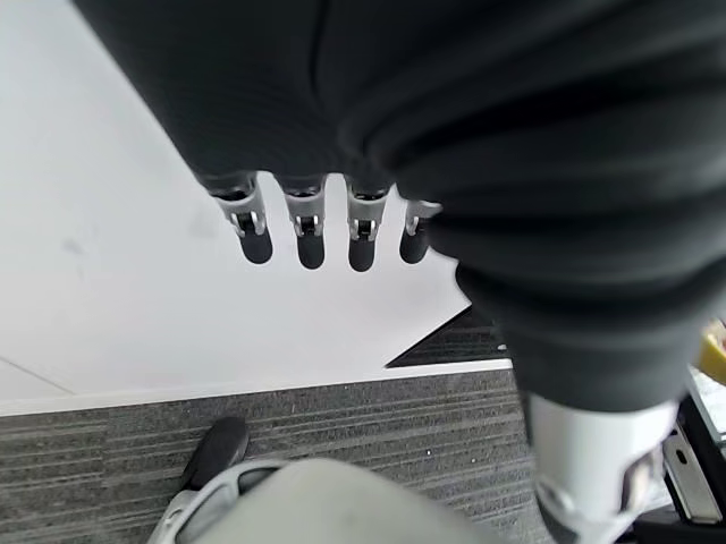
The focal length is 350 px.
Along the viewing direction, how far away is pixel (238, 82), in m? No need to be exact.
The camera is 0.06 m from pixel (238, 82).

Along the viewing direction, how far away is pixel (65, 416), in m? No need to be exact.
The camera is 0.49 m from pixel (65, 416).

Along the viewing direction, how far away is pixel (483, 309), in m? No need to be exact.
The camera is 0.07 m from pixel (483, 309).

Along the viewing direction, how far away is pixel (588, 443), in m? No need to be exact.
The camera is 0.07 m from pixel (588, 443).

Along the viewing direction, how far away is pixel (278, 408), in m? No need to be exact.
The camera is 0.60 m from pixel (278, 408).

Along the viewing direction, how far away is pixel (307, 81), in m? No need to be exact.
The camera is 0.06 m from pixel (307, 81).

